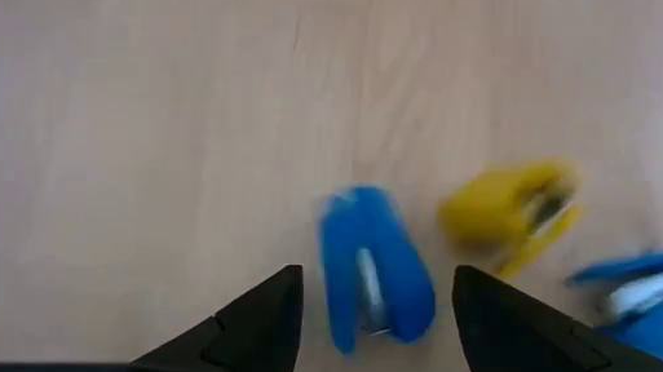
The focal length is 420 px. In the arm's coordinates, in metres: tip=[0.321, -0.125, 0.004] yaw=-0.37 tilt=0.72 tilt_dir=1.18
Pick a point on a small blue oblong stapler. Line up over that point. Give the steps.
Small blue oblong stapler: at (368, 271)
Going straight down, the gripper lands at: (377, 284)
Offset right in the picture ≈ -0.003 m
Offset up in the picture ≈ 0.002 m
Picture right, in the arm's axes = (cos(yaw), sin(yaw)) = (cos(-0.37), sin(-0.37)) = (0.932, -0.362)
Picture up, in the arm's axes = (-sin(yaw), cos(yaw)) = (0.362, 0.932)
Move = offset right × picture right + offset up × picture up = -0.003 × (0.932, -0.362) + 0.002 × (0.362, 0.932) = (-0.002, 0.003) m
Target = tip + move = (0.321, -0.125) + (-0.002, 0.003) = (0.319, -0.122) m
Distance to move = √((-0.002)² + 0.003²) = 0.004 m
Lined up before the move (within 0.02 m)? 0.004 < 0.02, so yes
